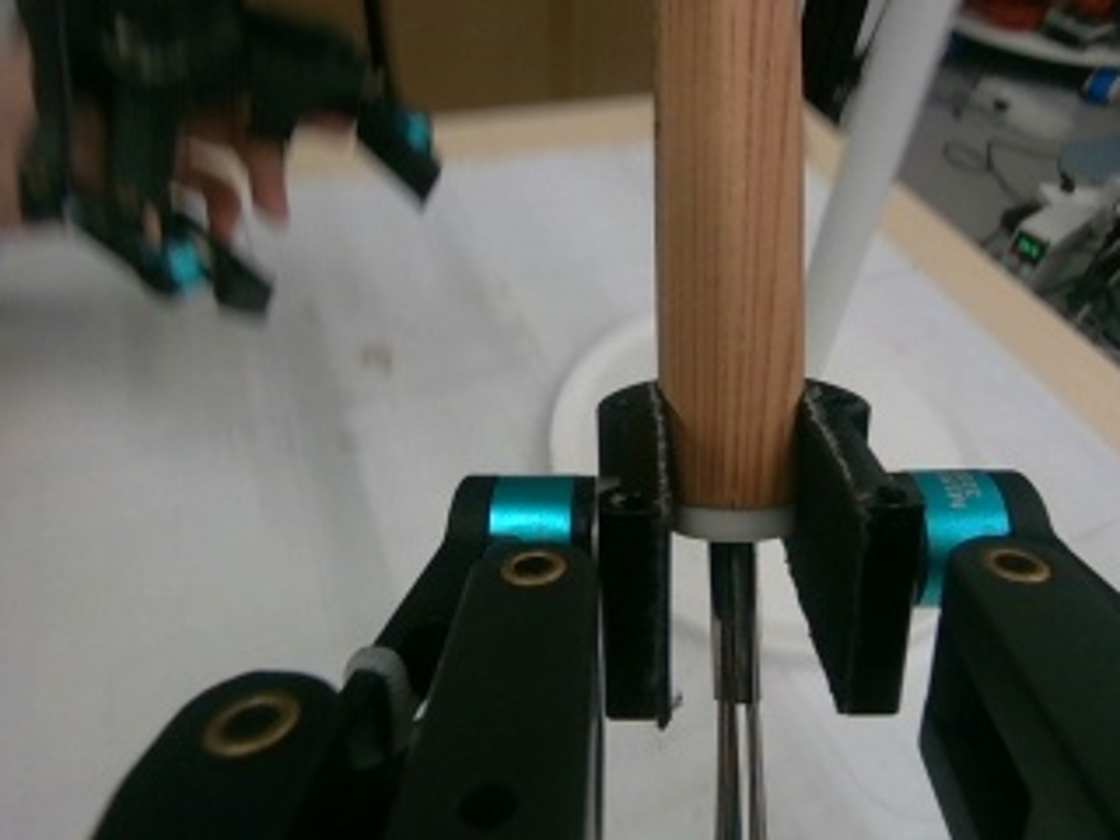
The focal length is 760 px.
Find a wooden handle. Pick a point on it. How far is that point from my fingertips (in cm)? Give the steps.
Where the fingertips would meet: pixel (707, 463), depth ≈ 11.2 cm
Wooden handle: pixel (726, 40), depth ≈ 8.6 cm
Ahead = object depth − fingertip depth = 8.6 − 11.2 = -2.6 cm
Right of the fingertips ≈ 0.0 cm
Down from the fingertips ≈ -5.0 cm
Total distance = √(ahead² + right² + down²) = √((-2.6)² + 0.0² + (-5.0)²) = 5.6 cm
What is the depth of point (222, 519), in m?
0.31
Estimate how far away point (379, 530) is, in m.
0.31
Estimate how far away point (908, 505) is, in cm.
7.6
